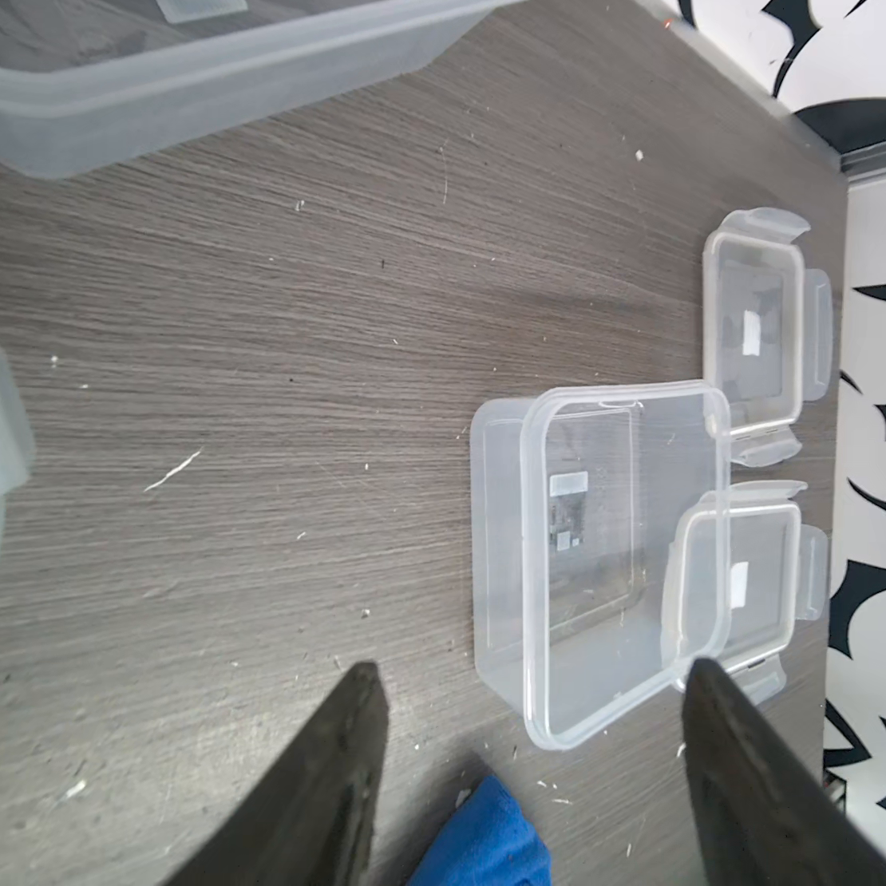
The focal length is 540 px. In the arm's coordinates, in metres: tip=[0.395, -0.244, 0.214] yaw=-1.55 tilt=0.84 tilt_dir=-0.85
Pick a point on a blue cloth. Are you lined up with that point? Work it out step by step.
Blue cloth: at (487, 851)
Where the gripper would land if lowered vertically: (249, 520)
Offset right in the picture ≈ 0.109 m
Offset up in the picture ≈ -0.173 m
Picture right, in the arm's axes = (cos(yaw), sin(yaw)) = (cos(-1.55), sin(-1.55)) = (0.021, -1.000)
Picture up, in the arm's axes = (-sin(yaw), cos(yaw)) = (1.000, 0.021)
Move = offset right × picture right + offset up × picture up = 0.109 × (0.021, -1.000) + (-0.173) × (1.000, 0.021) = (-0.171, -0.113) m
New position = tip + move = (0.395, -0.244) + (-0.171, -0.113) = (0.224, -0.357) m
Length of the move = √((-0.171)² + (-0.113)²) = 0.205 m
Lined up (within 0.02 m)? 0.205 ≥ 0.02, so no
